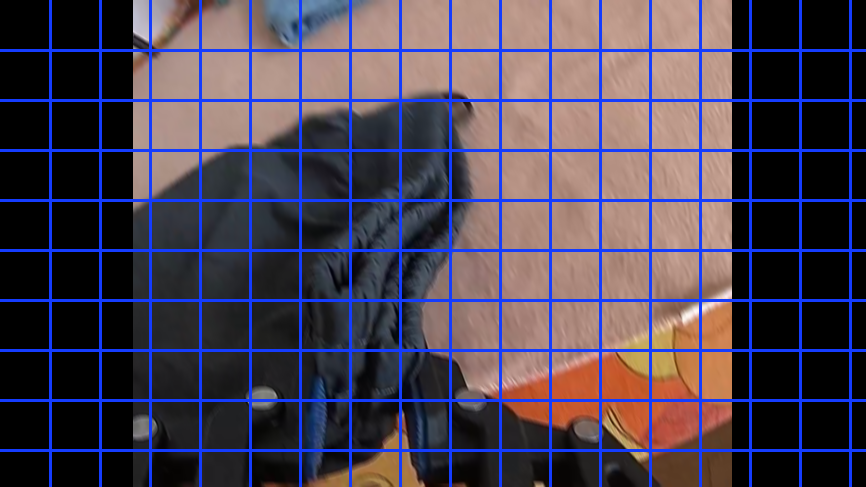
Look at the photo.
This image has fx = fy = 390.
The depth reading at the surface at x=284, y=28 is 27.2cm.
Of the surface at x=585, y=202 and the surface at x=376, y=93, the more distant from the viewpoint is the surface at x=376, y=93.
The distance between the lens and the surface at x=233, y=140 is 26.3cm.
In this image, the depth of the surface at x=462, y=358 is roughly 16.1cm.
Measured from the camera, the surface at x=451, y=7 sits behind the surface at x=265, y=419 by 17.6cm.
